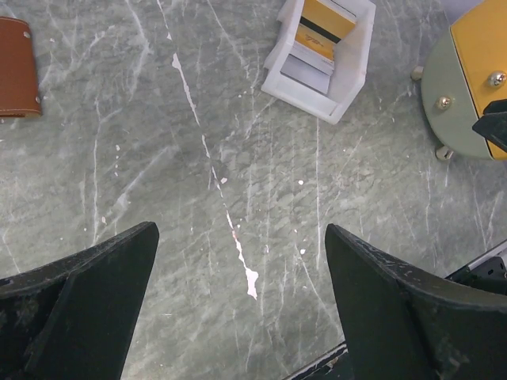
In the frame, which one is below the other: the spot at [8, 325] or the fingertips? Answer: the spot at [8, 325]
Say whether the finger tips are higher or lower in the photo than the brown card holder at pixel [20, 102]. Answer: lower
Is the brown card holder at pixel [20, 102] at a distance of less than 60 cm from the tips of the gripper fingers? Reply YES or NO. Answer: YES
